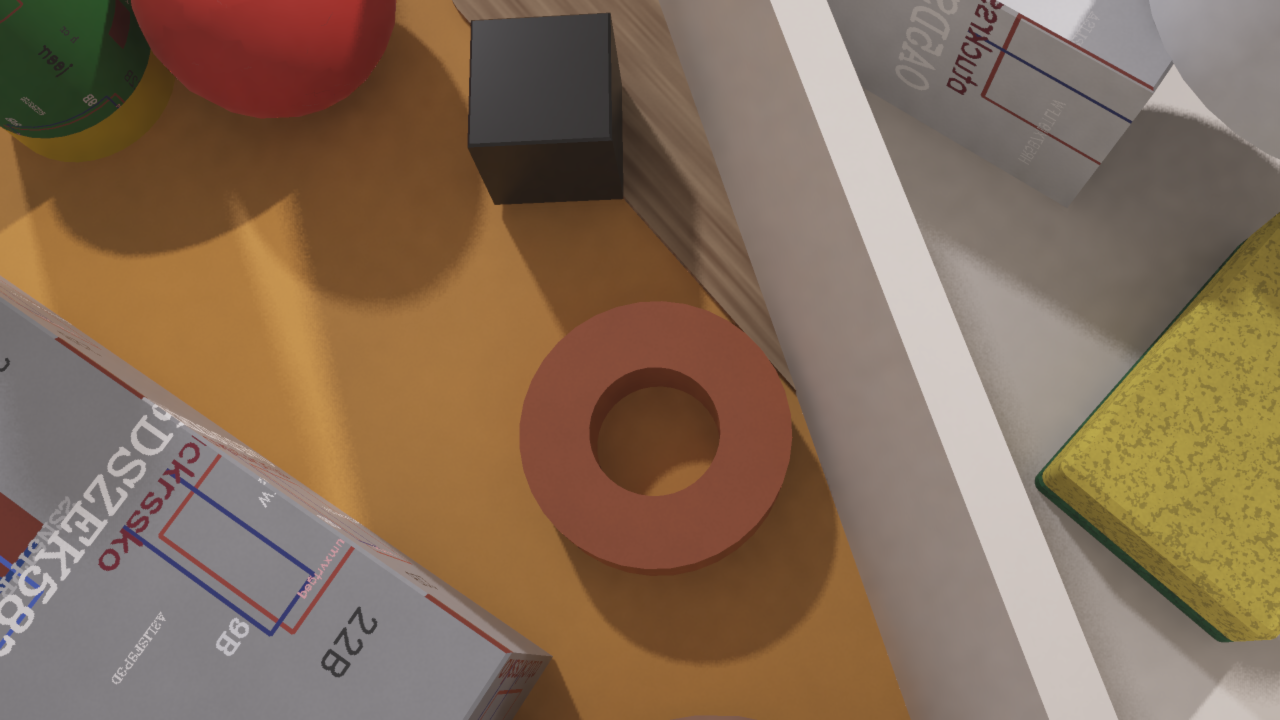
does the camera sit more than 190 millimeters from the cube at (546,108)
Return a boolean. true
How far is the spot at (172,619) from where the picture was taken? 222 millimeters
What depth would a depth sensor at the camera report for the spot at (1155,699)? 257 millimeters
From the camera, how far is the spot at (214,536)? 226 millimeters
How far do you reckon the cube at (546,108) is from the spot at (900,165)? 99 millimeters
